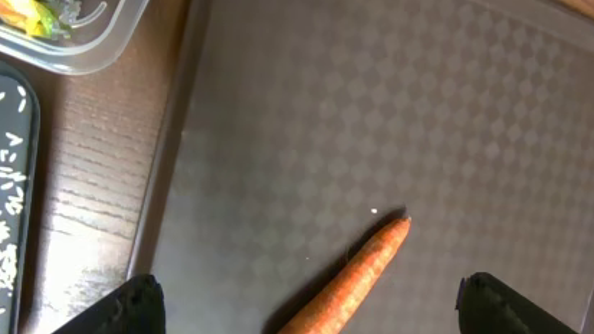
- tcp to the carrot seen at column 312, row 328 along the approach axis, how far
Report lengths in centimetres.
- About 13.6 centimetres
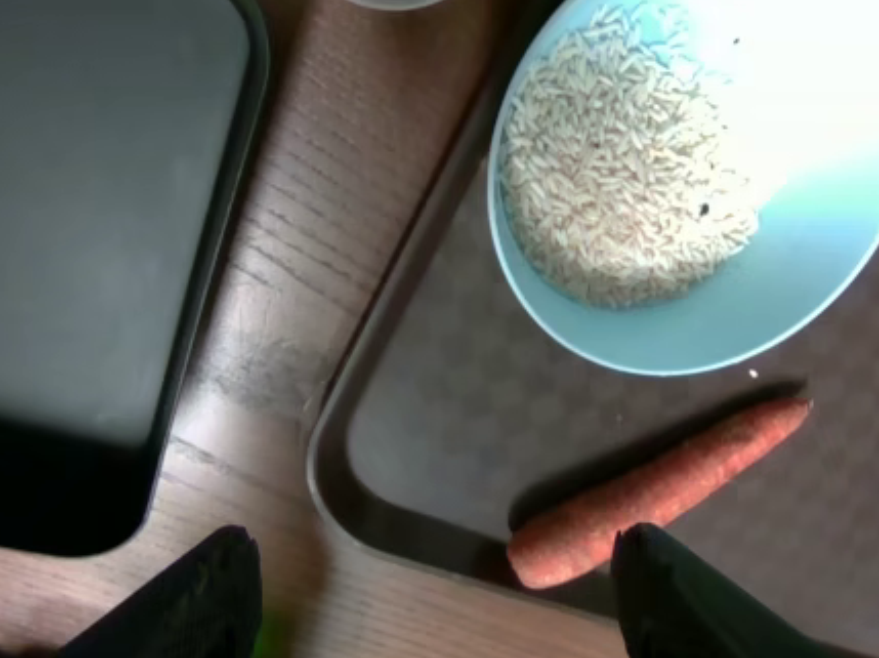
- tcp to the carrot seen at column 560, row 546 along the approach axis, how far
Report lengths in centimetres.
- About 12.0 centimetres
